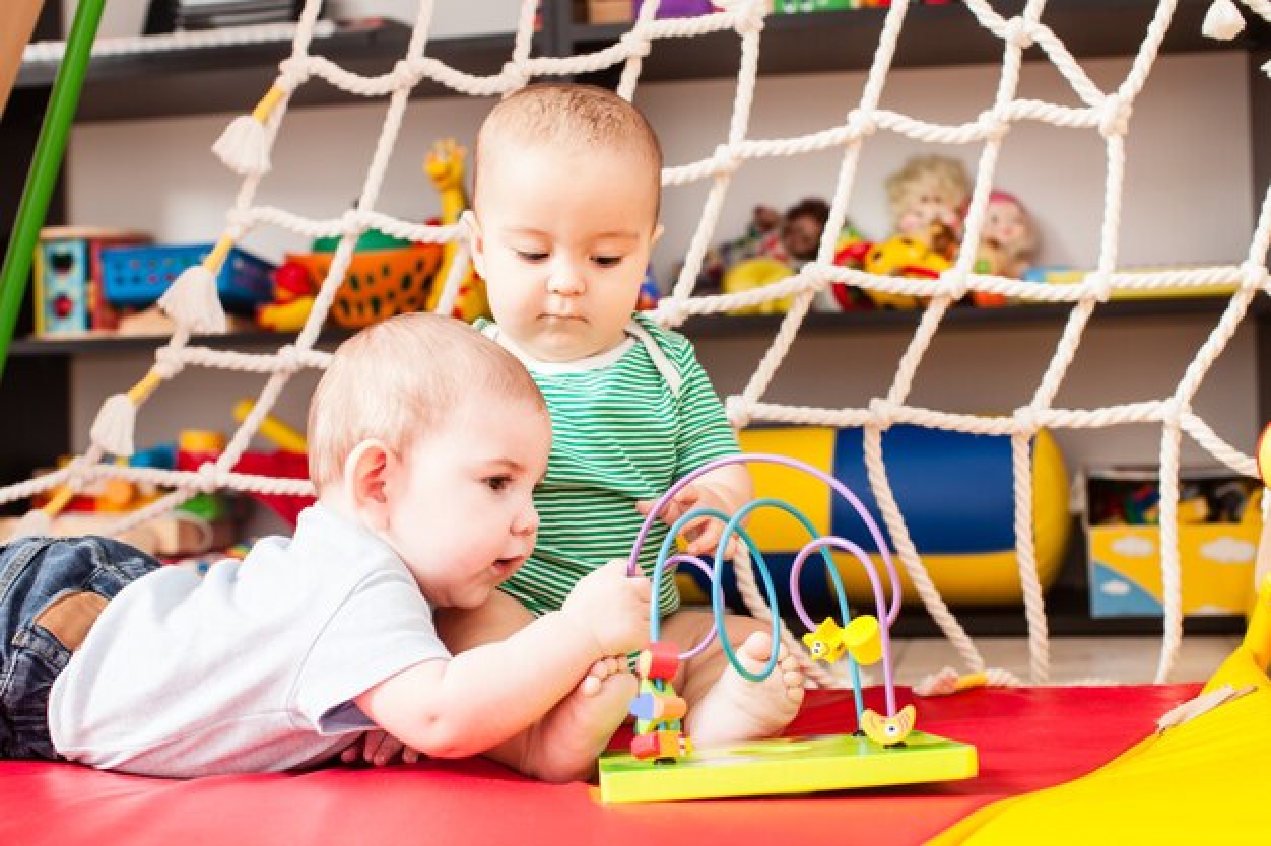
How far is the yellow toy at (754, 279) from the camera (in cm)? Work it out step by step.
Endpoints: (724, 273), (795, 273)
Real span ≈ 9.5 cm
Apparent span = 795 - 724 = 71 px
Focal length ≈ 1560 px
Distance = focal length × real span / apparent span = 1560 × 9.5 / 71 = 208.7 cm
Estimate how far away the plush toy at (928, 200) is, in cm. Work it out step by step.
Endpoints: (946, 156), (946, 258)
Real span ≈ 14.2 cm
Apparent span = 258 - 156 = 102 px
Distance = focal length × real span / apparent span = 1560 × 14.2 / 102 = 217.2 cm
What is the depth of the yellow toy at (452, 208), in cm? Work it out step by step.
Endpoints: (439, 139), (463, 319)
Real span ≈ 24.4 cm
Apparent span = √((463 - 439)² + (319 - 139)²) = 182 px
Distance = focal length × real span / apparent span = 1560 × 24.4 / 182 = 209.1 cm
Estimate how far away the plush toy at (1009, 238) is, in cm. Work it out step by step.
Endpoints: (1009, 192), (1009, 277)
Real span ≈ 11.7 cm
Apparent span = 277 - 192 = 85 px
Distance = focal length × real span / apparent span = 1560 × 11.7 / 85 = 214.7 cm
